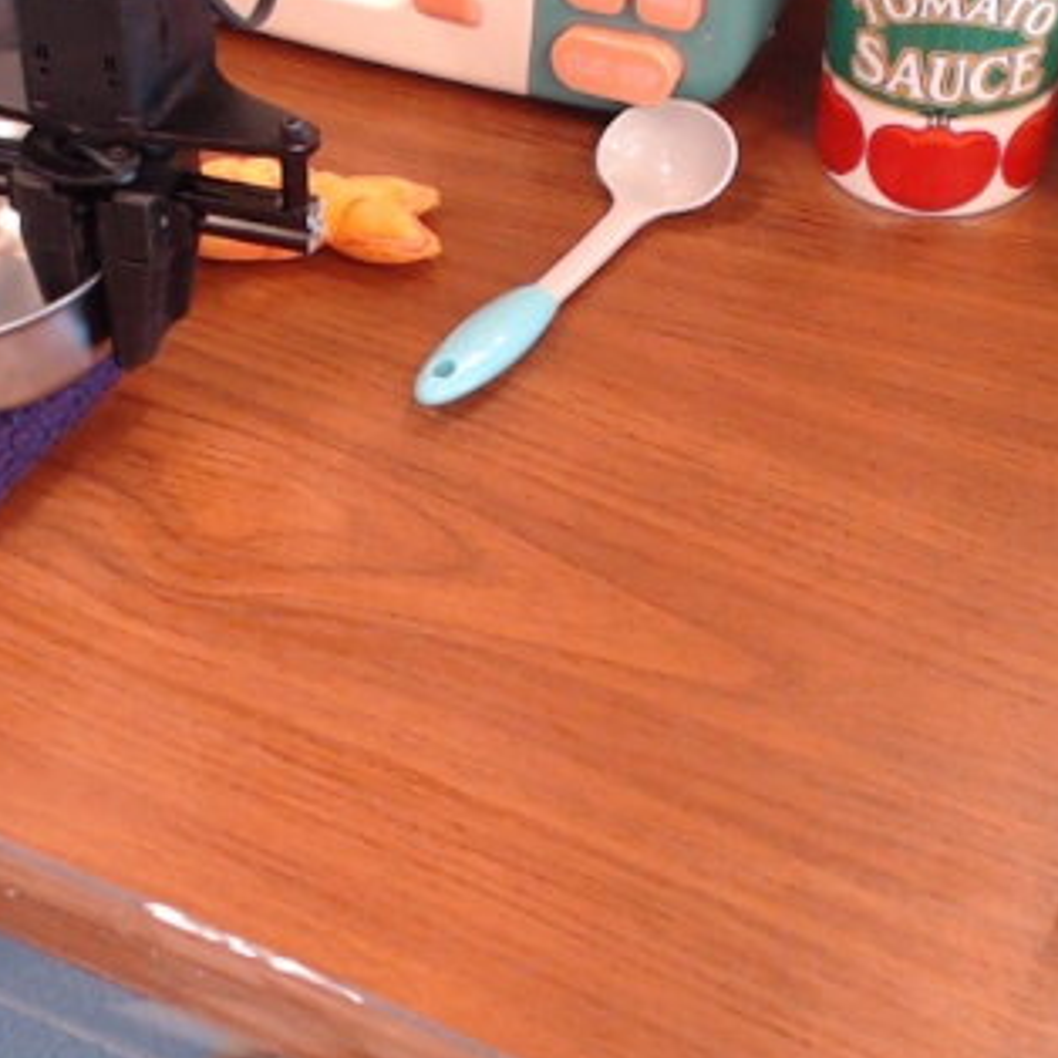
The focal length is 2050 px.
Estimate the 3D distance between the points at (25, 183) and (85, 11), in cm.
4.7
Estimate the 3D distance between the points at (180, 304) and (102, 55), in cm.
7.7
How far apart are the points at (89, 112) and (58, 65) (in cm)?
1.2
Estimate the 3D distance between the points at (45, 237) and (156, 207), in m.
0.03
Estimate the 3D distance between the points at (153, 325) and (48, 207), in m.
0.04
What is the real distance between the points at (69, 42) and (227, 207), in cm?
5.0
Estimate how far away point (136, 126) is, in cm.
45.6
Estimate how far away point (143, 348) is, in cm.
49.1
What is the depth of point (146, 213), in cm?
46.5
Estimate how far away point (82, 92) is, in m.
0.45
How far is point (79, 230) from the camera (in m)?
0.48
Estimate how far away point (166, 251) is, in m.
0.47
